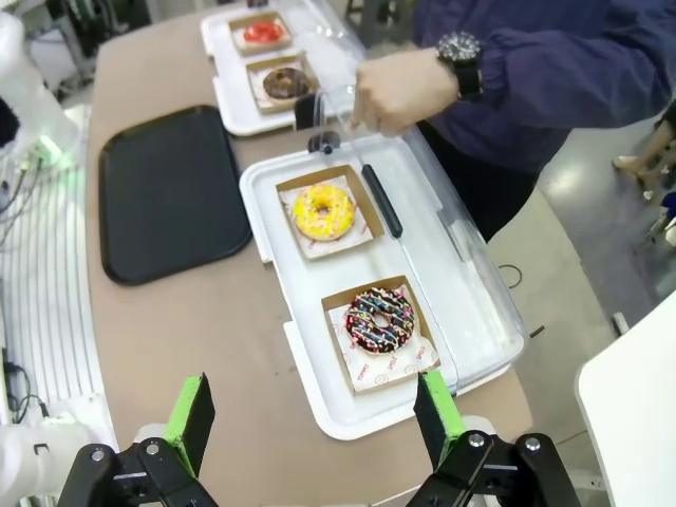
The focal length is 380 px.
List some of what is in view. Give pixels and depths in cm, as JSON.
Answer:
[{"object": "black tray", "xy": [166, 191], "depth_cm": 61.2}]

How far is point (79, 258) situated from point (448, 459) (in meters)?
0.838

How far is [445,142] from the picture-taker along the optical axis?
2.395 ft

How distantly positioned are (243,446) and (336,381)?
156 millimetres

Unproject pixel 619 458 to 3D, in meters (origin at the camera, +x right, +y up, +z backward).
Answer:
(0.480, -0.337, -0.458)

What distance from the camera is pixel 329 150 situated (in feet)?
1.995

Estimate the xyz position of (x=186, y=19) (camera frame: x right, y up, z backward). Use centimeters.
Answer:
(-41.5, 66.1, -83.6)

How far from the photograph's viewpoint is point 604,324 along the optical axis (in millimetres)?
1487

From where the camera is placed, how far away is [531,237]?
5.428ft

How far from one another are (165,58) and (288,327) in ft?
2.374

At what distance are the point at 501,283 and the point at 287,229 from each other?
1.076ft

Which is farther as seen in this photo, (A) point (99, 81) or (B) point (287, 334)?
(A) point (99, 81)

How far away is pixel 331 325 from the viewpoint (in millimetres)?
515

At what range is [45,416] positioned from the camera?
1.719 feet

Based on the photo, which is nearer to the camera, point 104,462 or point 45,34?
point 104,462

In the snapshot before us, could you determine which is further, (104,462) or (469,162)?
(469,162)

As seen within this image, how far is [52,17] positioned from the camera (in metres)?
1.475

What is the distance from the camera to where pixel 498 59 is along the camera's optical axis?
33.6 centimetres
